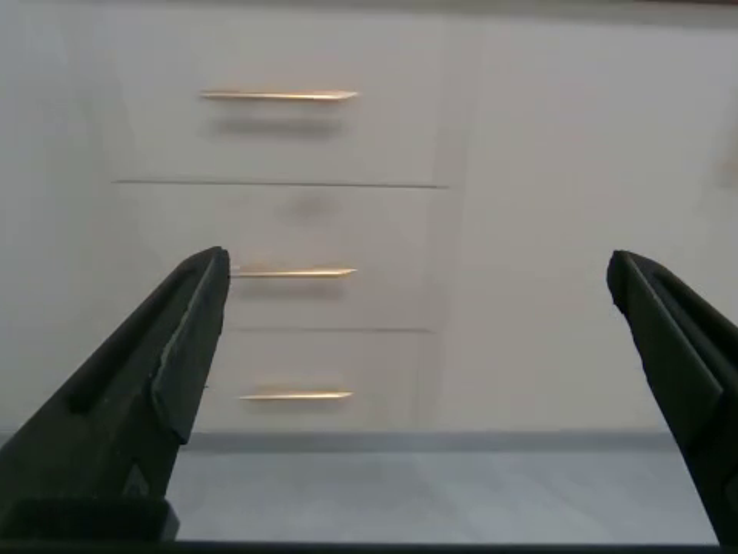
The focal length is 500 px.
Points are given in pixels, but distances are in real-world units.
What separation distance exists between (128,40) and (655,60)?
0.624 meters

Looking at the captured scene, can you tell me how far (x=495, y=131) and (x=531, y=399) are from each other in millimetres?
509

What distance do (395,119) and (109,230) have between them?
0.412m

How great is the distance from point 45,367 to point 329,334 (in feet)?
1.530

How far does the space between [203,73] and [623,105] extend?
52.1cm

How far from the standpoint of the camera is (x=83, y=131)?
618 mm

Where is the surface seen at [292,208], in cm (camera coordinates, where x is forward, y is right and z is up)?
(68.2, -10.3, 9.2)

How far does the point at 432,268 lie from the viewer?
0.740 metres

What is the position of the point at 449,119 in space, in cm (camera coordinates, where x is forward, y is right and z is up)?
(63.0, 10.1, 19.9)

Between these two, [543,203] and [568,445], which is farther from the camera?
[568,445]

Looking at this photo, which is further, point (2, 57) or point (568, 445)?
point (568, 445)

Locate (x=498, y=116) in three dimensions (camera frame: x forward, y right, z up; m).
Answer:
(0.630, 0.164, 0.204)

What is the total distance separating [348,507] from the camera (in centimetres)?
89.8

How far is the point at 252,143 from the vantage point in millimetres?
633

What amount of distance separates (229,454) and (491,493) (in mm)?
500

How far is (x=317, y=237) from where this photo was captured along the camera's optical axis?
70.6cm

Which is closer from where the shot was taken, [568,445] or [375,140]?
[375,140]

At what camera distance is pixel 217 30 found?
564 millimetres

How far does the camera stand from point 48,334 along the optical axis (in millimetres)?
788

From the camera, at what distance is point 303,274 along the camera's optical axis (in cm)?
73.1

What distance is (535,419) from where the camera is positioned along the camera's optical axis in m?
0.946
